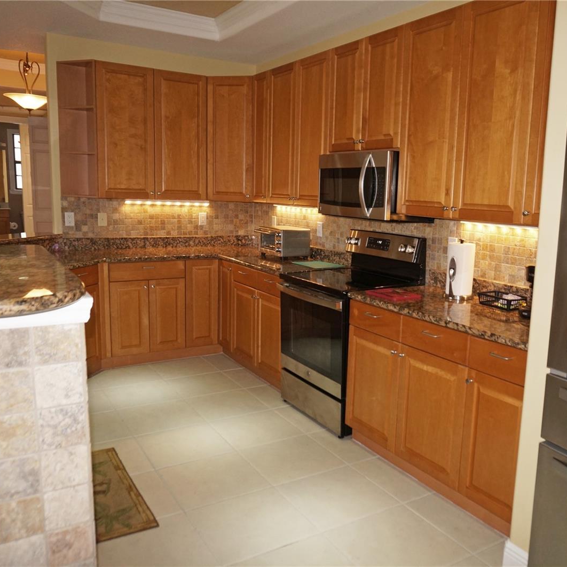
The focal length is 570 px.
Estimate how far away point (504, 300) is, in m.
2.913
